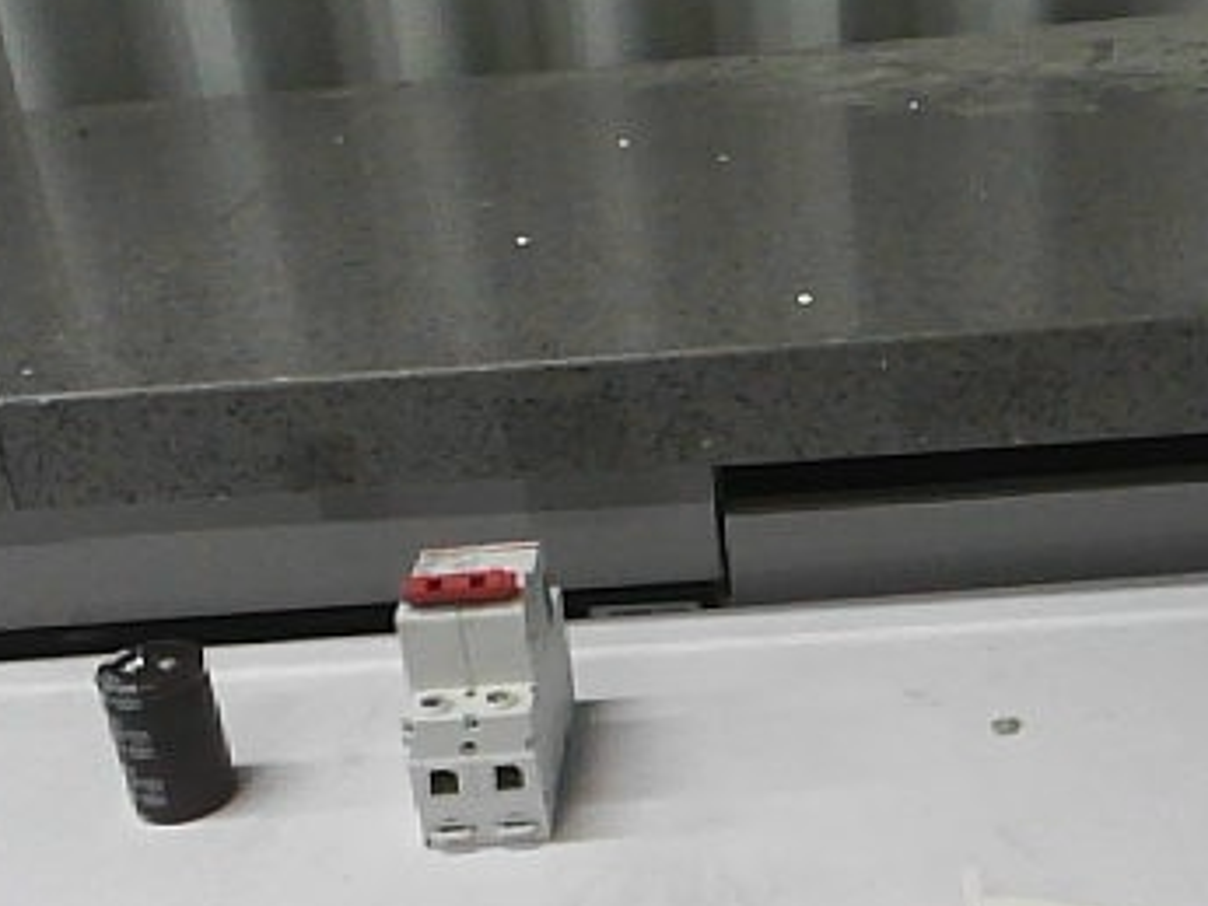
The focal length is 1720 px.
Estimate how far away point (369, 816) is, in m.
0.495
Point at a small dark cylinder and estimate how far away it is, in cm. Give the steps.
Pixel: (162, 732)
Edges: (141, 645), (194, 819)
Size in pixels = sqrt((194 - 141)**2 + (819 - 645)**2) = 182 px
Real size ~ 5.3 cm
Distance = focal length * real size / size in pixels = 1720 * 5.3 / 182 = 50.1 cm
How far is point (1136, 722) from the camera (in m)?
0.502
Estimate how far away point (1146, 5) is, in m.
1.005
